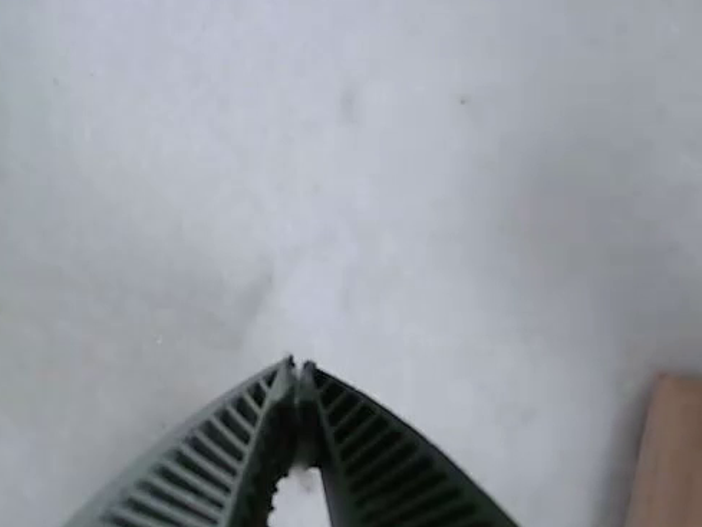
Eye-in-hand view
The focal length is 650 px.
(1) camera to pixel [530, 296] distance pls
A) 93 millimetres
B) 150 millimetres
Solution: B
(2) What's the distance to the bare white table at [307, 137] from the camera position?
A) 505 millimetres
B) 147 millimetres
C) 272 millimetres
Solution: B
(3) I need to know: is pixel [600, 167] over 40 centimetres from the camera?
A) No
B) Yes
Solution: A
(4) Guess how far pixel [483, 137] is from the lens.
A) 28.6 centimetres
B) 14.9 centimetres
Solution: B
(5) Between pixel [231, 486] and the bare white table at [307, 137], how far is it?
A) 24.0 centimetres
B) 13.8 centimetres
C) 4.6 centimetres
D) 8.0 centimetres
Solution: D
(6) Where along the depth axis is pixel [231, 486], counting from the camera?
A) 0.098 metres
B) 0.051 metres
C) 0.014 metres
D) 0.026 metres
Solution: A
